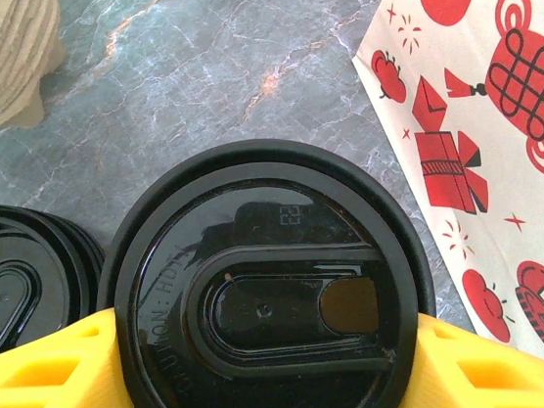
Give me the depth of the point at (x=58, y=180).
0.240 m or so.
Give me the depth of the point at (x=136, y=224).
0.092 m or so.
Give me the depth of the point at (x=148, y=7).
0.267 m or so.
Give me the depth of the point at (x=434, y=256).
0.247 m or so.
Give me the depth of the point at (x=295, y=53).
0.267 m or so.
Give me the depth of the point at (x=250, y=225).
0.091 m or so.
